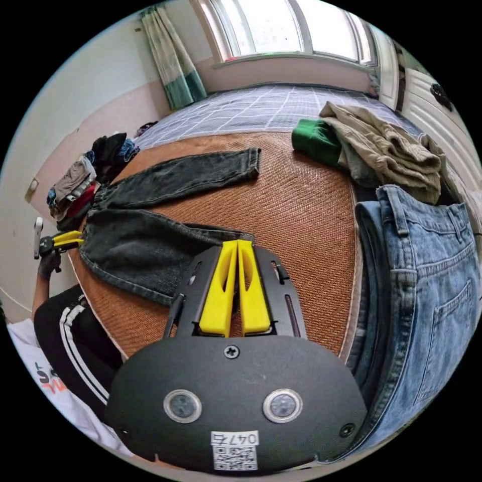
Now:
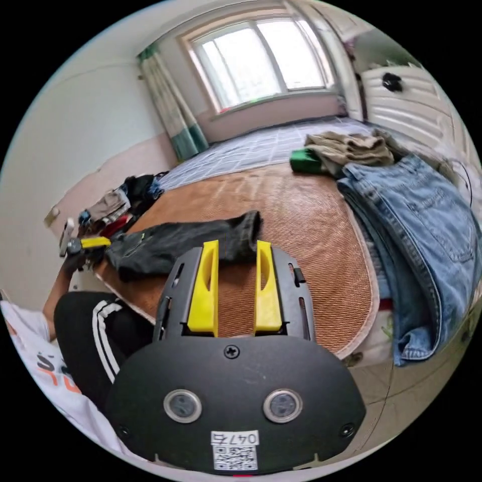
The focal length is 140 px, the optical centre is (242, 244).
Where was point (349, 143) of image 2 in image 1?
[392, 140]
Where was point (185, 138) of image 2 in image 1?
[180, 86]
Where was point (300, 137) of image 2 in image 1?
[317, 103]
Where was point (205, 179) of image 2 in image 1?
[180, 141]
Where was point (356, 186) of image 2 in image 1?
[392, 244]
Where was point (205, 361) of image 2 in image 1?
on the gripper
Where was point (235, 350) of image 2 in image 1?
on the gripper
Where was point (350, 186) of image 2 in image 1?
[377, 224]
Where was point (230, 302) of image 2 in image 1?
hidden
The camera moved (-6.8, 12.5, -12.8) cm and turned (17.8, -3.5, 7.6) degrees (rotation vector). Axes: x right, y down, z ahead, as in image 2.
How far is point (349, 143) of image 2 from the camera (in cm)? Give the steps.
Same point in image 1: (392, 140)
Lens distortion: too large to triangulate
Estimated depth ~ 28.0 cm
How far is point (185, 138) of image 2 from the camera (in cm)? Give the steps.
Same point in image 1: (180, 86)
Lens distortion: too large to triangulate
Estimated depth ~ 162.0 cm
